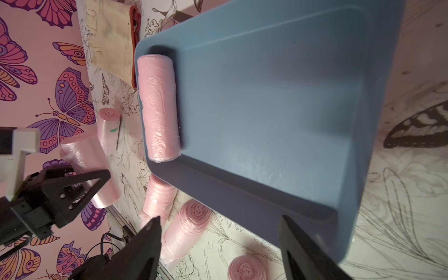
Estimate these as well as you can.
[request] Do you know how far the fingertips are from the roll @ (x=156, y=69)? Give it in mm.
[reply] 194
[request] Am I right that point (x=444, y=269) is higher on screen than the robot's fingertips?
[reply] no
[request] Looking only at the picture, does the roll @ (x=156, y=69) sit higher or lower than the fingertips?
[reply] higher
